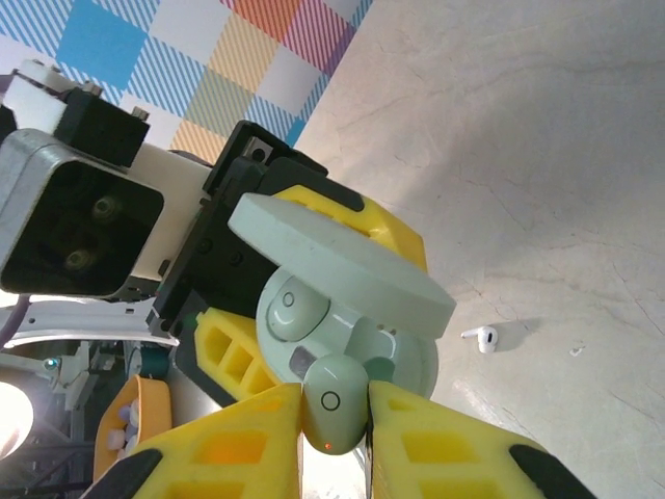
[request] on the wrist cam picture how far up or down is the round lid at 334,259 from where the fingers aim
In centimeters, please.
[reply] up 3.5cm
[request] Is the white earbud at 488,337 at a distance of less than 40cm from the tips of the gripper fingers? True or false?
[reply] true
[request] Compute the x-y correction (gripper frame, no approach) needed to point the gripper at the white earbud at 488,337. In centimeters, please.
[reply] right 13.3cm; down 14.4cm
